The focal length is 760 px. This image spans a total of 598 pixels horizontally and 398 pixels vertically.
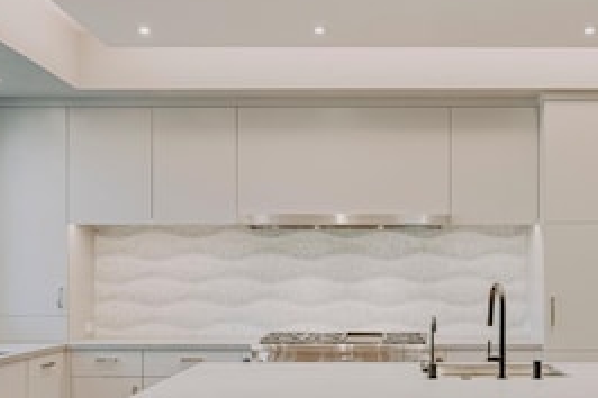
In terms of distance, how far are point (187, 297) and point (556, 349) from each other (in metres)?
2.54

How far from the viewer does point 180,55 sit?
16.4 feet

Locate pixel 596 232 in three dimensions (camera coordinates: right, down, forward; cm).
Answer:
(191, 22, 469)

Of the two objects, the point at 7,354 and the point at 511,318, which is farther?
the point at 511,318

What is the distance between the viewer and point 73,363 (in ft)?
16.4

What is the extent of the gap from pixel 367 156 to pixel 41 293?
235 cm

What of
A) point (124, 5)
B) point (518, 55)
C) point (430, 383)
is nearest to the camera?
point (430, 383)

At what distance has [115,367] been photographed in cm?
493

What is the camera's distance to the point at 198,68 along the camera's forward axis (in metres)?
4.99

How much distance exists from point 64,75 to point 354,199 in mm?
1939

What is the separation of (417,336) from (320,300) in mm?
782

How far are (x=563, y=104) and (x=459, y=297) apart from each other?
4.81ft

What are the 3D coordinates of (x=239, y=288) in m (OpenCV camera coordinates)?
(-0.41, 0.64, 5.37)

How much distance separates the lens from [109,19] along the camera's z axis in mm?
4018

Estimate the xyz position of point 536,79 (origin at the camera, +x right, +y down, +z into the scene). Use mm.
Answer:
(1505, -747, 4760)

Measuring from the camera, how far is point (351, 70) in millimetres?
4846

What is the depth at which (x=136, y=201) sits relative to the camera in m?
5.20

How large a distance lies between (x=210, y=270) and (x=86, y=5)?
2.15 m

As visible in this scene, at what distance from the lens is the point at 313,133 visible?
16.8 feet

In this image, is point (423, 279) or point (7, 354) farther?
point (423, 279)

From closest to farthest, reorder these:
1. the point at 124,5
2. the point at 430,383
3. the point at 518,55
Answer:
1. the point at 430,383
2. the point at 124,5
3. the point at 518,55

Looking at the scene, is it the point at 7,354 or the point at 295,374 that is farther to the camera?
the point at 7,354

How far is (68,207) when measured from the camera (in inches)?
206
